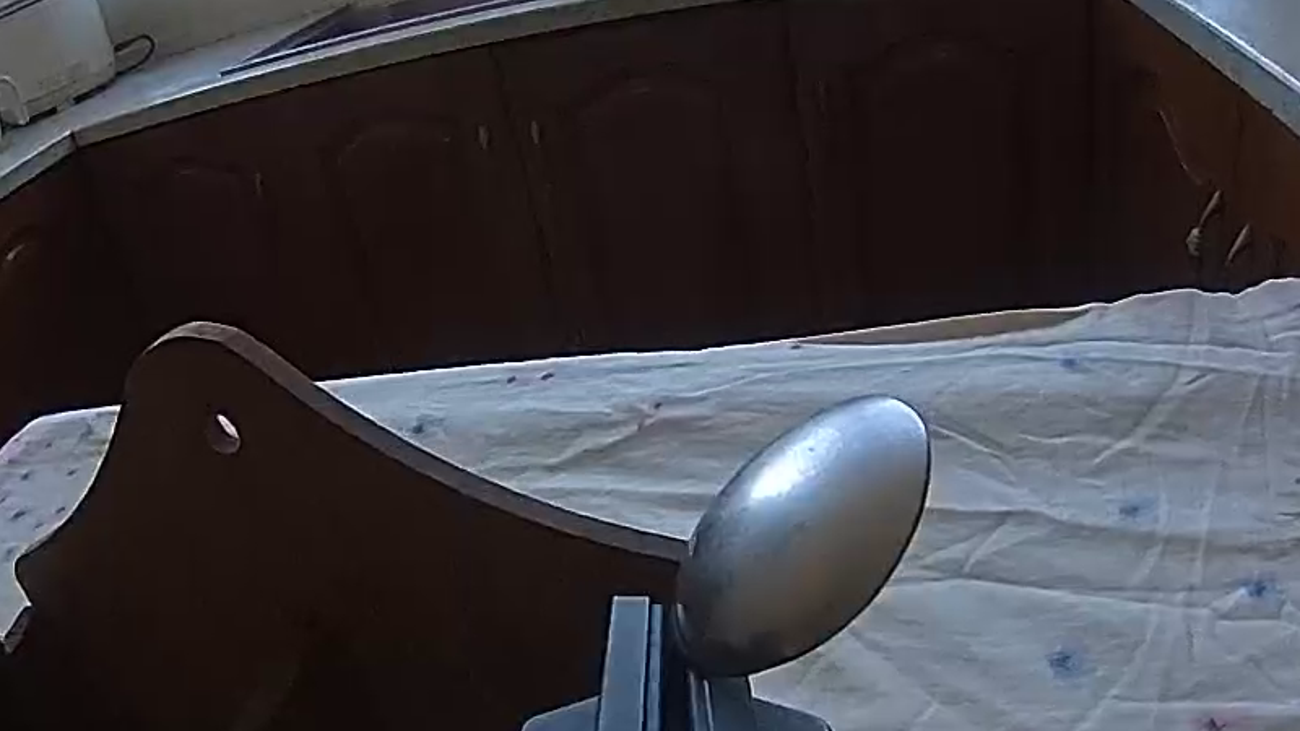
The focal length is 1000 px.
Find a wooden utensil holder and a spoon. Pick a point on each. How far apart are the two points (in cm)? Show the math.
Wooden utensil holder: pixel (249, 601), depth ≈ 14.0 cm
Spoon: pixel (810, 561), depth ≈ 9.9 cm
Gap across the image ≈ 7.9 cm
Depth gap = 14.0 - 9.9 = 4.1 cm
Distance = √(gap across the image² + depth gap²) = √(7.9² + 4.1²) = 8.9 cm
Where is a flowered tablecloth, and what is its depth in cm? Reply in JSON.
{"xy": [1289, 634], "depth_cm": 23.5}
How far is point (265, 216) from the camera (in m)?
1.261
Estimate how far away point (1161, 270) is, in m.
0.809
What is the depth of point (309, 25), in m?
1.409
